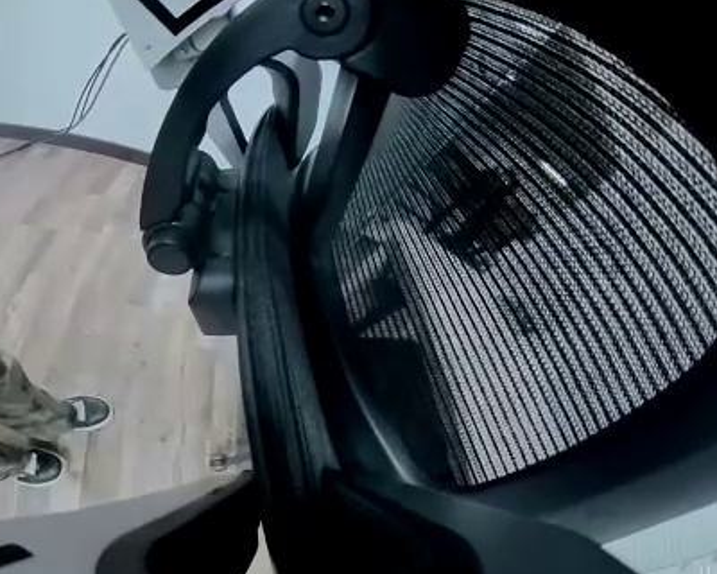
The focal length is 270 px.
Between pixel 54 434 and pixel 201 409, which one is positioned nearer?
pixel 54 434

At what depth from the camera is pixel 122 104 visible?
1019 millimetres

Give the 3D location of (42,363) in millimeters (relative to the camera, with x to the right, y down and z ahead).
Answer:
(-975, 198, 463)

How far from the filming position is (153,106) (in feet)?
3.590

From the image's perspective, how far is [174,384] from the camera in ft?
2.451

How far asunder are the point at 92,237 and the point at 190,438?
97.0 cm

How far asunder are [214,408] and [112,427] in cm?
35.6

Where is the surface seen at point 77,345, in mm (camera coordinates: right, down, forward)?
(-915, 158, 581)

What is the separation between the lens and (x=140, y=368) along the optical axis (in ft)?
2.279

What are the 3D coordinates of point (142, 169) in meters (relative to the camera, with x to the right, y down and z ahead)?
(-1.223, -0.768, 1.262)

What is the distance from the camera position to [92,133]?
1037 mm

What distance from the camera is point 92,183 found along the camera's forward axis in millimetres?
971

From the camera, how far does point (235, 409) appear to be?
2.783 ft

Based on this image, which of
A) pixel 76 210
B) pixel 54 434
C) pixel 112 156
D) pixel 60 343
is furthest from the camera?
pixel 112 156

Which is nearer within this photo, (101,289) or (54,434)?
(54,434)

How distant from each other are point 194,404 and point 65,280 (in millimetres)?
712

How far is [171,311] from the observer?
0.902 meters

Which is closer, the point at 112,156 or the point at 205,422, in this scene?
the point at 205,422

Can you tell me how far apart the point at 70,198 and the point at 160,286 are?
713mm

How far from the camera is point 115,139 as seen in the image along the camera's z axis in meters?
1.121

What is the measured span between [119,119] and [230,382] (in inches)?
62.50

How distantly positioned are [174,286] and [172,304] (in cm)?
9.6

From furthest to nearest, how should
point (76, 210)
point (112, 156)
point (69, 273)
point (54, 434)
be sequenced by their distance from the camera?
point (112, 156) > point (76, 210) > point (69, 273) > point (54, 434)
